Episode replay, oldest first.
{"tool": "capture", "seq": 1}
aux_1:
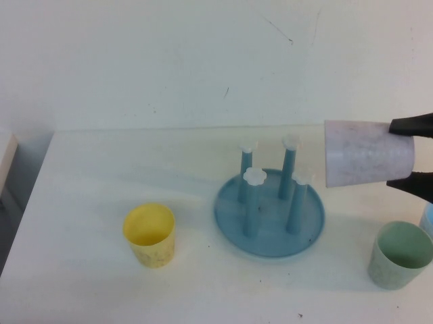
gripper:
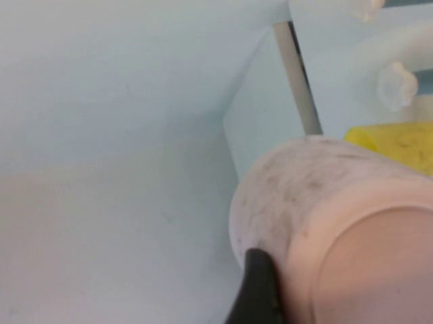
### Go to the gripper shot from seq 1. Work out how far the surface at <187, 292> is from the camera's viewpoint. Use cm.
135.7

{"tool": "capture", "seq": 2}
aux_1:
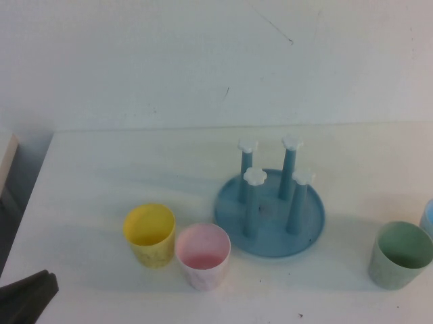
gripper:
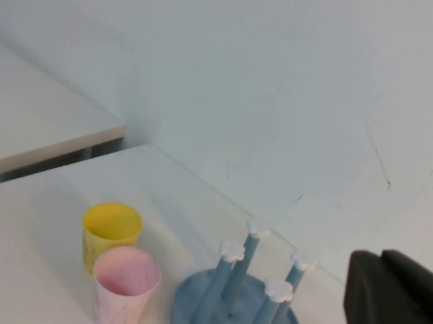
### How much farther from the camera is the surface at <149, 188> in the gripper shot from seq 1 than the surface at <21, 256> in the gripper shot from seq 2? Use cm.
81.2

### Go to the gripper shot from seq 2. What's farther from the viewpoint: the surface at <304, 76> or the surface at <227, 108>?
surface at <227, 108>

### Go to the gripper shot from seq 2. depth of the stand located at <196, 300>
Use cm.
56.6

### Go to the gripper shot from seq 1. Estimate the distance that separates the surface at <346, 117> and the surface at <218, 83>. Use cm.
47.7

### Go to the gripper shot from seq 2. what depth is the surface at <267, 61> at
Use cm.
64.1

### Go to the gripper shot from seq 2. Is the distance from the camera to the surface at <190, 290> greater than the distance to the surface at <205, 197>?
nope

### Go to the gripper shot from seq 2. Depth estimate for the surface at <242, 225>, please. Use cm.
71.9

